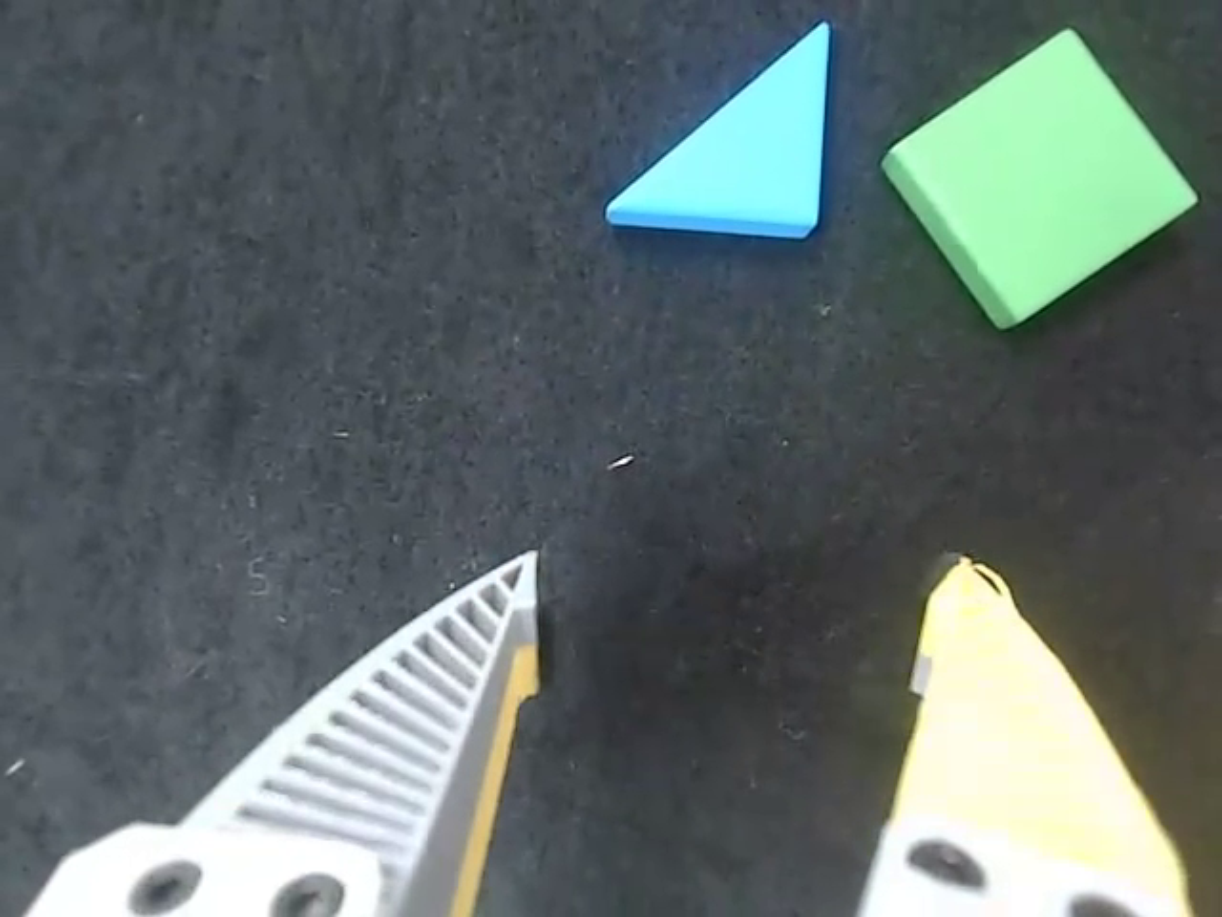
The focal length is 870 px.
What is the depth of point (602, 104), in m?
0.150
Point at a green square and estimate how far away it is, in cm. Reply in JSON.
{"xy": [1039, 172], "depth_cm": 13.8}
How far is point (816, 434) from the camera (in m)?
0.146
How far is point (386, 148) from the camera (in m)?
0.151
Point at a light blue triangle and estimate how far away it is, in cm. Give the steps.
Pixel: (736, 161)
Endpoints: (711, 115), (811, 233)
Size in the image = sqrt((811 - 711)**2 + (233 - 115)**2) = 155 px
Physical size ~ 2.5 cm
Distance from the camera = focal length * physical size / size in the image = 870 * 2.5 / 155 = 14.0 cm
